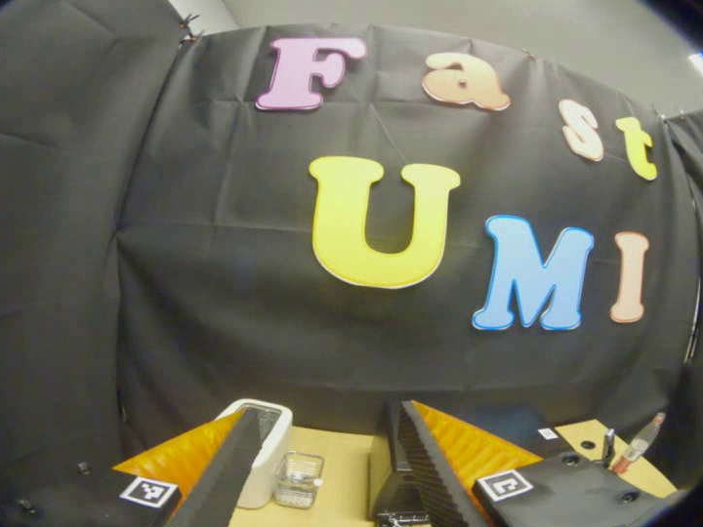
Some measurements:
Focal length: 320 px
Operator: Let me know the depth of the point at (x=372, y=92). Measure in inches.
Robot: 28
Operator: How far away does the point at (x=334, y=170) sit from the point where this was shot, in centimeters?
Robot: 71
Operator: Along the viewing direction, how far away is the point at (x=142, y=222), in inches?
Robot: 27
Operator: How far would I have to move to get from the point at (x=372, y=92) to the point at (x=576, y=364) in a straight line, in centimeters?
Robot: 103
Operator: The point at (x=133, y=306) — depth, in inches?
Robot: 27
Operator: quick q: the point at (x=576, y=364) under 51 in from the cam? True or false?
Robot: true
